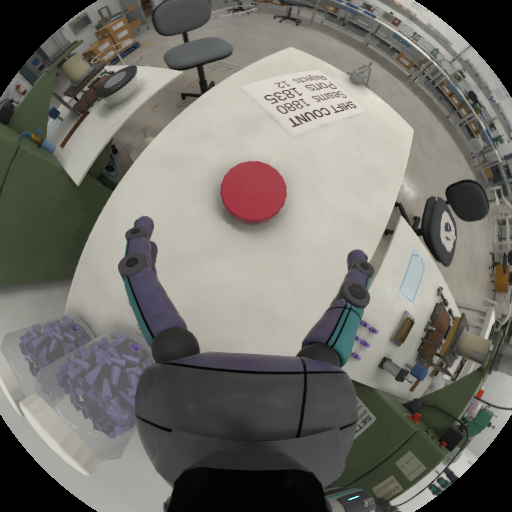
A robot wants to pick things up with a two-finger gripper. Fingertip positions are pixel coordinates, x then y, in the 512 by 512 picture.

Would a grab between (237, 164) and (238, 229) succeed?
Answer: Yes

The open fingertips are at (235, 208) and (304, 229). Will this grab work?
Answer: No

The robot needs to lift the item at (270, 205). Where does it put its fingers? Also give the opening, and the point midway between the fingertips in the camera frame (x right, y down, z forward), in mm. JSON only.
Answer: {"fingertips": [[218, 189], [288, 201]], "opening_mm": 90, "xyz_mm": [-3, -77, 219]}

